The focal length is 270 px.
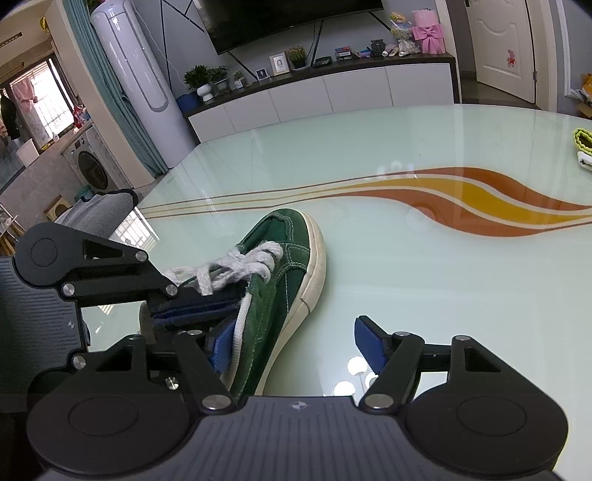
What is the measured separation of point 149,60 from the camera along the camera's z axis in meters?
1.626

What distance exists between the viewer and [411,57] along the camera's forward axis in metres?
1.283

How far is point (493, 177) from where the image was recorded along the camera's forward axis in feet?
1.072

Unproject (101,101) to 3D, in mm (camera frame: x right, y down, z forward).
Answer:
(-1678, -1324, 1642)

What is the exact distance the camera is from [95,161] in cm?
214.2

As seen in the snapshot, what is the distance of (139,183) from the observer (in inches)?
90.22

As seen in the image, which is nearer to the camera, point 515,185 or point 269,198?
point 515,185

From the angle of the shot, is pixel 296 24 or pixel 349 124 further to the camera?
pixel 296 24

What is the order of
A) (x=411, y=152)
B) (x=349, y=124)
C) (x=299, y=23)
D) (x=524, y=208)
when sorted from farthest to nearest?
1. (x=299, y=23)
2. (x=349, y=124)
3. (x=411, y=152)
4. (x=524, y=208)

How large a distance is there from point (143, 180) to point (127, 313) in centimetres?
237.1

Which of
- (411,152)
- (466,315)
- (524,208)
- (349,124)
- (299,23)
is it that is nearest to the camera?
(466,315)

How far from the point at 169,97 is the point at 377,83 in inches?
65.77

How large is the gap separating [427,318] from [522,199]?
23.9 centimetres

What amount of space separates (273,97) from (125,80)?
130.4cm

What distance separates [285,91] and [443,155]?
1590 mm

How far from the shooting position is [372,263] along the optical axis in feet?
0.982

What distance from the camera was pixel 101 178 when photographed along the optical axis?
2303 mm

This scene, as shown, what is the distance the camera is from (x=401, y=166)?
0.417m

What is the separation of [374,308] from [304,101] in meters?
1.793

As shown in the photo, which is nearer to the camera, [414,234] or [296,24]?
[414,234]

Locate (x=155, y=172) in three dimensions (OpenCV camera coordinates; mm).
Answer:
(-1309, -774, 2231)

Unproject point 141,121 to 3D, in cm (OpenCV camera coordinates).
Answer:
(-136.6, -117.4, 192.1)

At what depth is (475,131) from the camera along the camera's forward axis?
44.2 centimetres
